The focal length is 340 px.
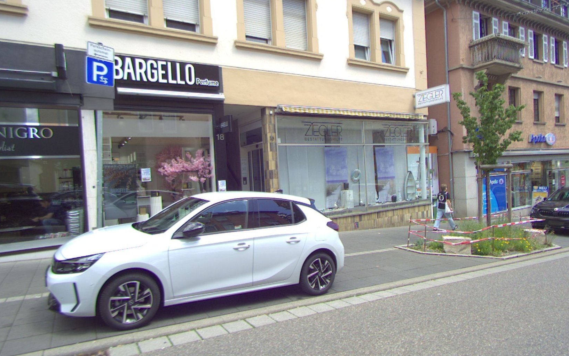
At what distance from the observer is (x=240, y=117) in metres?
11.2

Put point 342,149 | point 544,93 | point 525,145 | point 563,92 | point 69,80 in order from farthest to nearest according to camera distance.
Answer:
point 563,92 → point 544,93 → point 525,145 → point 342,149 → point 69,80

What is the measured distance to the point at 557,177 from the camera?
19.9 m

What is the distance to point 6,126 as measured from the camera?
6750 mm

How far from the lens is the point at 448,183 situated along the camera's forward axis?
1538 centimetres

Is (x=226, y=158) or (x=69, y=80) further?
(x=226, y=158)

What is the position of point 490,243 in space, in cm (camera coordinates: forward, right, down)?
(830, 493, 150)

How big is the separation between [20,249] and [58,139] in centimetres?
273

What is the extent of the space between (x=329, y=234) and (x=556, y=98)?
21903 mm

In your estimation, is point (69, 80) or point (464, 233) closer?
point (69, 80)

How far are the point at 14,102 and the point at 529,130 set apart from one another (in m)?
21.5

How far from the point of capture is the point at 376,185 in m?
13.1

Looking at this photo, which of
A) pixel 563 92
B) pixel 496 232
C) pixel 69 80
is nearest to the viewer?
pixel 69 80

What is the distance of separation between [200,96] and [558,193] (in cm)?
1344

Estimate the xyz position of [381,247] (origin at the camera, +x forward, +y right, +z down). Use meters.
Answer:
(8.29, 2.33, 1.61)

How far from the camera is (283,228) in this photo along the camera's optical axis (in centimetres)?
474

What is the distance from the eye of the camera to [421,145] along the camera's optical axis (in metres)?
13.7

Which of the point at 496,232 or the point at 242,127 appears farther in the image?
the point at 242,127

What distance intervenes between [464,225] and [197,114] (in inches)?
297

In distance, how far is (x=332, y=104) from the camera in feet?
36.8

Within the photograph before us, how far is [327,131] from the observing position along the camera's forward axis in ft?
41.0

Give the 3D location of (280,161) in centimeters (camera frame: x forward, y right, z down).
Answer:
(1093, -13, -49)

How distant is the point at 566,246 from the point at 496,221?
175cm
